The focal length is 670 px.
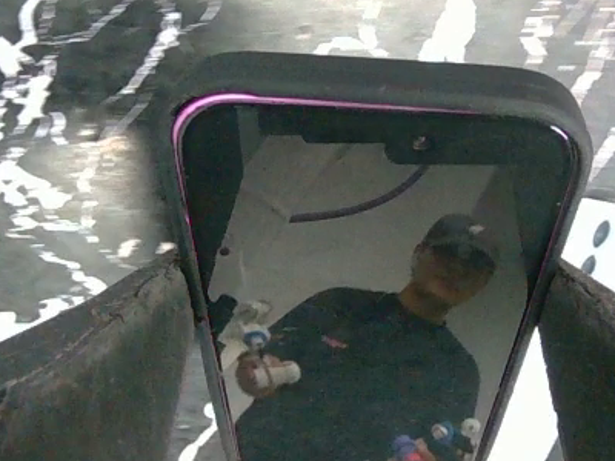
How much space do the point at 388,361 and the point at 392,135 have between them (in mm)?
61

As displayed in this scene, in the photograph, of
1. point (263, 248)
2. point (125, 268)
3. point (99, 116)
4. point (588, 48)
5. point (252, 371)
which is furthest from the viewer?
point (588, 48)

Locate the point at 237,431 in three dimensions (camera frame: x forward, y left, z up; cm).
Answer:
(17.0, 1.7, -4.9)

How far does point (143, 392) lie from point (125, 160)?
4.09 inches

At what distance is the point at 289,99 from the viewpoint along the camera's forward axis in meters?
0.11

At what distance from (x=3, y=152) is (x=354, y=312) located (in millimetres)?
114

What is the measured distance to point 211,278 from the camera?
0.449ft

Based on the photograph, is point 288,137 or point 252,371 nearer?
point 288,137

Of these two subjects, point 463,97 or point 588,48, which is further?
point 588,48

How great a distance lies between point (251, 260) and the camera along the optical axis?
0.13m

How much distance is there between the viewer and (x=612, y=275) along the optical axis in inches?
11.80

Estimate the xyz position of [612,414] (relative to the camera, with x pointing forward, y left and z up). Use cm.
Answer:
(9.6, -4.6, -2.7)

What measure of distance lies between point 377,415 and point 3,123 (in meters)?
0.13

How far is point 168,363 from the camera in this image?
0.419ft

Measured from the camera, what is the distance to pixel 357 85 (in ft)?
0.35

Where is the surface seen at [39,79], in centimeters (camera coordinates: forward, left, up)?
(18.6, 7.2, 4.1)

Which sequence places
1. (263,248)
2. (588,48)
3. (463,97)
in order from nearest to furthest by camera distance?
(463,97) → (263,248) → (588,48)

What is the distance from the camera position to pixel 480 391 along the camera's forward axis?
15.6 cm

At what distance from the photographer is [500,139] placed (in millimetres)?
109

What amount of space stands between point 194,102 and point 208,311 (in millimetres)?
50

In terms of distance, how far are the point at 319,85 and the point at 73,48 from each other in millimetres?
104

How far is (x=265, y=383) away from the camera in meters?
0.16

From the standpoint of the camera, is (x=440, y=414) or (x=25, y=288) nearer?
(x=440, y=414)
